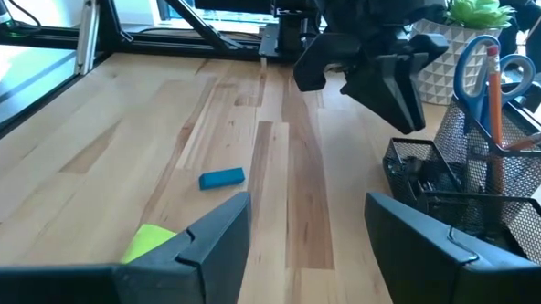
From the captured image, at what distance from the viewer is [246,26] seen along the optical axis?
739 millimetres

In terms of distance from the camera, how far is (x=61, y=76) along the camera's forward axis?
510mm

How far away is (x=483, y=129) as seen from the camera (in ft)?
0.82

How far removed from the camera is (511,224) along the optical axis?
27.2 cm

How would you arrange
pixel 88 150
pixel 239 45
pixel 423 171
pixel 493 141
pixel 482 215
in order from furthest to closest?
pixel 239 45 > pixel 88 150 > pixel 423 171 > pixel 482 215 > pixel 493 141

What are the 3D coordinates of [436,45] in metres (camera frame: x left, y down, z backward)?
(-0.164, -0.106, -0.285)

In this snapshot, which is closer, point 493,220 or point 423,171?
point 493,220

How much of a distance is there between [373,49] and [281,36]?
0.35m

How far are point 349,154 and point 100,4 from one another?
0.52 meters

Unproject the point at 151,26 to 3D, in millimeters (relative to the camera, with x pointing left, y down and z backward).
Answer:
(264, -281, -671)

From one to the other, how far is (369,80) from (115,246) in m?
0.27

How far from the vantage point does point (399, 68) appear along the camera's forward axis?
0.891ft

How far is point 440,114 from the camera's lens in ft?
1.52

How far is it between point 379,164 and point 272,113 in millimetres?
172

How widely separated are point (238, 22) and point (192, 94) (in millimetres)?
383

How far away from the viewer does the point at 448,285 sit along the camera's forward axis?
2.36 inches

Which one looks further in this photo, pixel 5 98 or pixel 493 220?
pixel 5 98

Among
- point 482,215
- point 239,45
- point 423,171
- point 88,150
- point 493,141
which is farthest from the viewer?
point 239,45

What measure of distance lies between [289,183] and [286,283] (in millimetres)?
115

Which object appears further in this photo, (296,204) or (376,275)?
(296,204)

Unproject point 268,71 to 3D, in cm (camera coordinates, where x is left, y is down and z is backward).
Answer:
(0.3, -15.0, -55.7)

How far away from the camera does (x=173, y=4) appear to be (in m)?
0.55

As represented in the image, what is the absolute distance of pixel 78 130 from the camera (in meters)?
0.39
